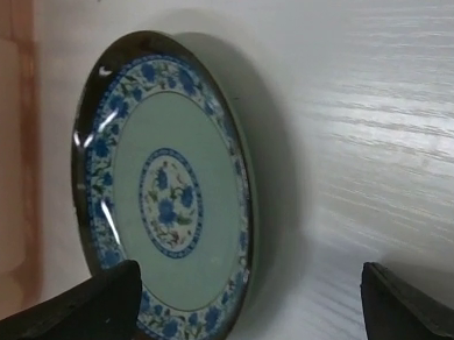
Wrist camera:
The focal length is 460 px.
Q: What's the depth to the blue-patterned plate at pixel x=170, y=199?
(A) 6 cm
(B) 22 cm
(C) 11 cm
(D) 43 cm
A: B
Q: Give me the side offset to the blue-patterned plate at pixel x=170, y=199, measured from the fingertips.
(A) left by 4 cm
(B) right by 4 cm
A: A
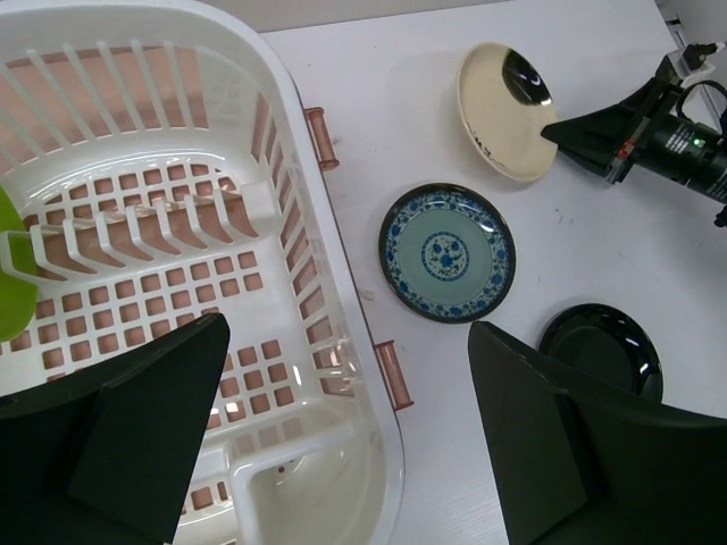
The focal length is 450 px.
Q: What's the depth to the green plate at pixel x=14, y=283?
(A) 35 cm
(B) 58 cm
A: A
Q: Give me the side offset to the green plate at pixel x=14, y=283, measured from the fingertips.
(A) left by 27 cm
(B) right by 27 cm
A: A
